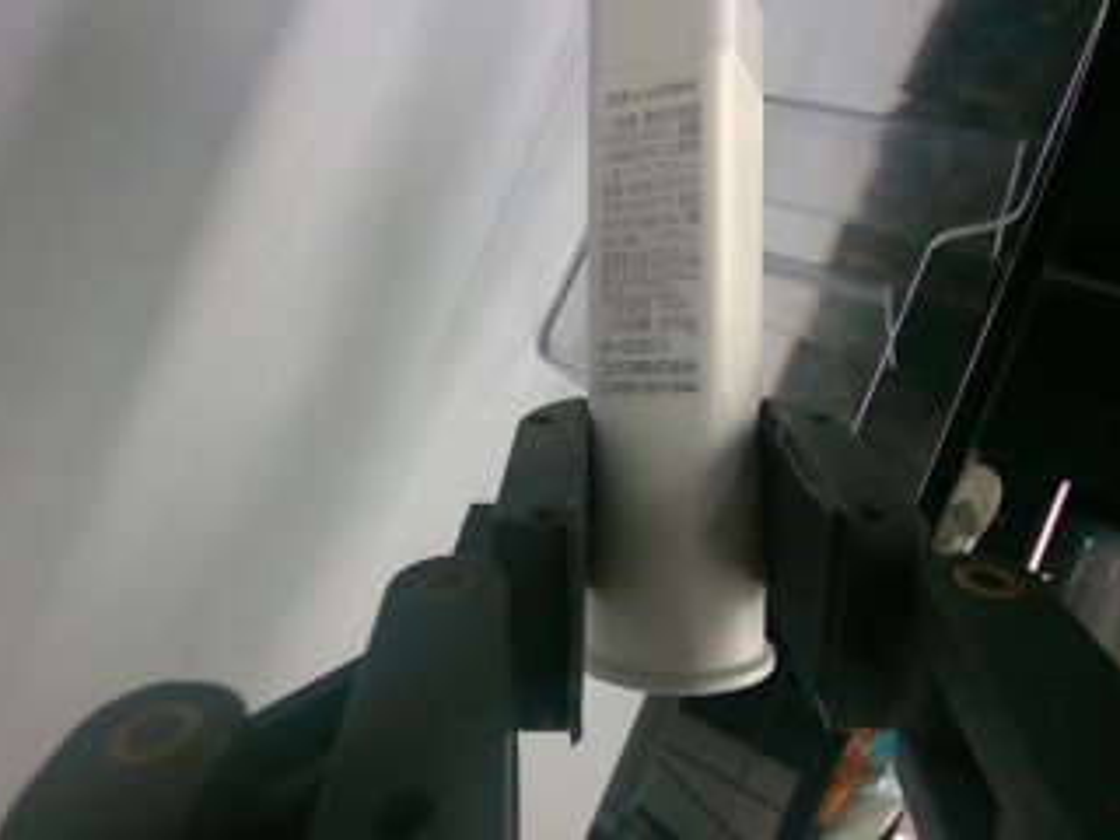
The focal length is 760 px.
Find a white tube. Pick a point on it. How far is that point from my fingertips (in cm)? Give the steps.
Where the fingertips would meet: pixel (667, 463), depth ≈ 11.2 cm
White tube: pixel (677, 642), depth ≈ 8.5 cm
Forward = object depth - fingertip depth = 8.5 - 11.2 = -2.7 cm
Right of the fingertips ≈ -0.1 cm
Down from the fingertips ≈ 1.8 cm
Distance = sqrt(forward^2 + right^2 + down^2) = sqrt((-2.7)^2 + (-0.1)^2 + 1.8^2) = 3.2 cm
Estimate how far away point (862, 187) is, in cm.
18.0
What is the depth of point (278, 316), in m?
0.131
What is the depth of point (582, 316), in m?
0.211
